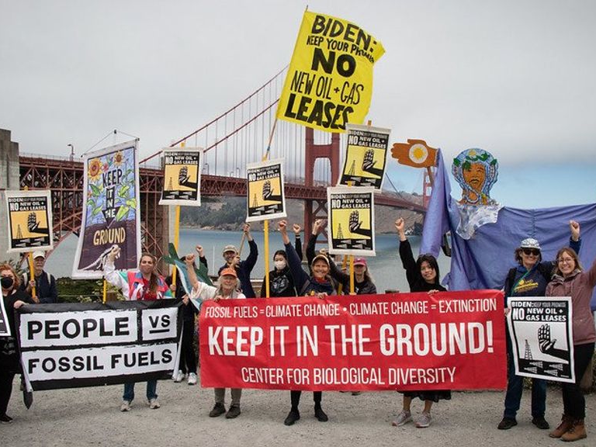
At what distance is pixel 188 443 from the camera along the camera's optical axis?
527cm

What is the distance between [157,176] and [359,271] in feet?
112

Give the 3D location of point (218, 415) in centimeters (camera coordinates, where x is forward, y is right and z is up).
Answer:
(602, -81, -196)

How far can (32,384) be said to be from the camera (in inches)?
239

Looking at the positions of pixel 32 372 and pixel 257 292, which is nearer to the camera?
pixel 32 372

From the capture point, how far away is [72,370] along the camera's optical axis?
20.3 ft

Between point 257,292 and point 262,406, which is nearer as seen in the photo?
point 262,406

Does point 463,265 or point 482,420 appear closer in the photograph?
point 482,420

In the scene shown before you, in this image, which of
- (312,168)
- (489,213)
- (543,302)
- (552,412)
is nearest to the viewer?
(543,302)

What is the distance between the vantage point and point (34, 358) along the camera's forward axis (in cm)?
613

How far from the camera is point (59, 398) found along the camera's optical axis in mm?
6849

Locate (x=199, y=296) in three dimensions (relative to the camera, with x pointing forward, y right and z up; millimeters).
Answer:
(6178, -1033, -759)

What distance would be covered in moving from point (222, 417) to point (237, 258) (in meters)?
1.91

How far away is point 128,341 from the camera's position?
6.24 metres

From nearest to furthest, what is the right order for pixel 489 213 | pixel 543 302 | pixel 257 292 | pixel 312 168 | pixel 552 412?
pixel 543 302
pixel 552 412
pixel 489 213
pixel 257 292
pixel 312 168

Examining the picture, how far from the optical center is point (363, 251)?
6.16m

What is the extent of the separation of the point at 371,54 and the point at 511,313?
155 inches

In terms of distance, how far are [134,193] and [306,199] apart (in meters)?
37.2

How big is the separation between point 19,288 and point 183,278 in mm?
1684

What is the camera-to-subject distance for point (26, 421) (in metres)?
6.01

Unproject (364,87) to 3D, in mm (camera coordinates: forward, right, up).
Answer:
(7531, 852, 1747)

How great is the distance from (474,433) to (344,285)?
1.98 meters

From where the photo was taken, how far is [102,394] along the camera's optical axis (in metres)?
6.98
